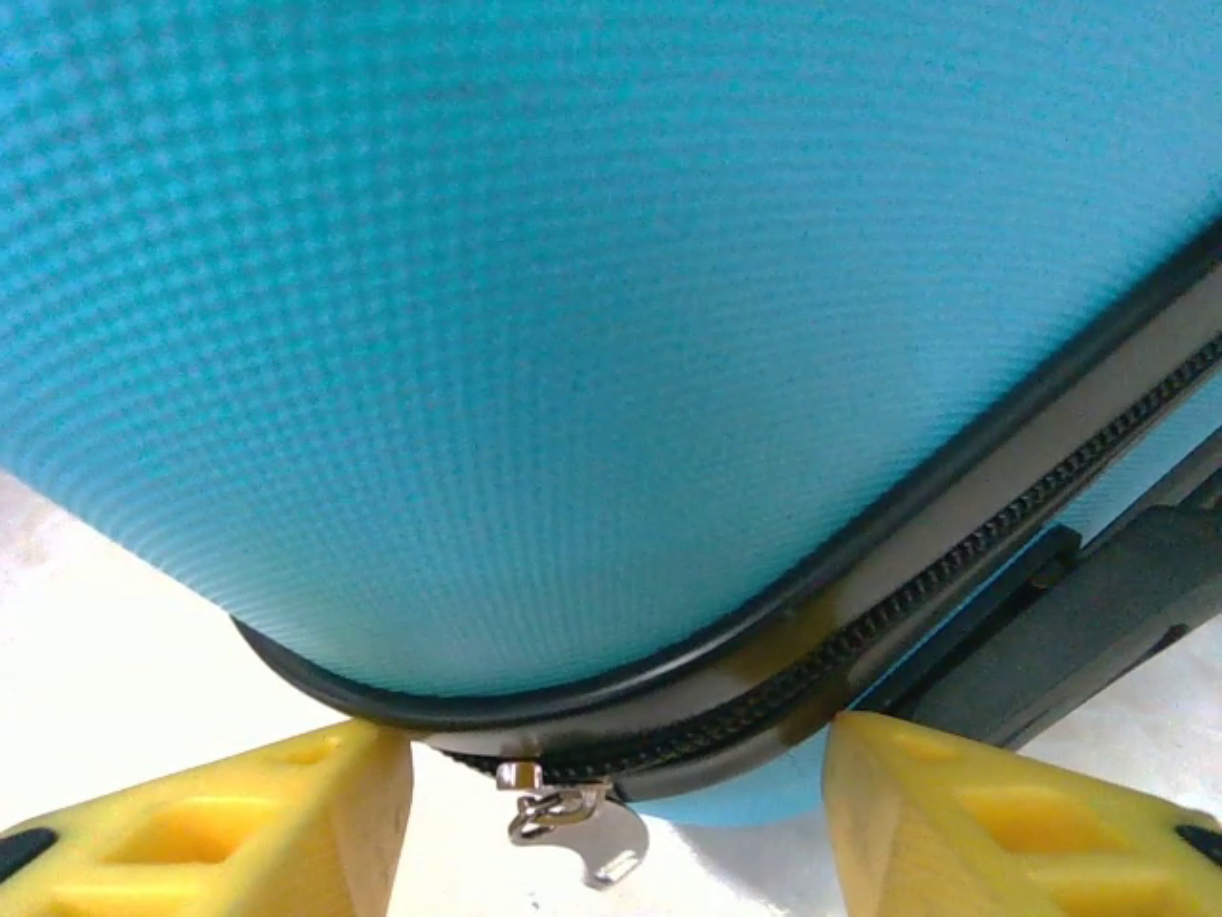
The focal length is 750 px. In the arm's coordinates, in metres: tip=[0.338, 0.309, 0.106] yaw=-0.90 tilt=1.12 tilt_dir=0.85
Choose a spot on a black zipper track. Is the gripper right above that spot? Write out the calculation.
Black zipper track: at (739, 717)
Spot straight below the gripper: (616, 750)
Offset right in the picture ≈ 0.018 m
Offset up in the picture ≈ -0.001 m
Picture right, in the arm's axes = (cos(yaw), sin(yaw)) = (cos(-0.90), sin(-0.90)) = (0.622, -0.783)
Picture up, in the arm's axes = (-sin(yaw), cos(yaw)) = (0.783, 0.622)
Move = offset right · picture right + offset up · picture up = 0.018 · (0.622, -0.783) + (-0.001) · (0.783, 0.622) = (0.010, -0.015) m
New position = tip + move = (0.338, 0.309) + (0.010, -0.015) = (0.348, 0.294) m
Length of the move = √(0.010² + (-0.015)²) = 0.018 m
Lined up (within 0.02 m)? 0.018 < 0.02, so yes
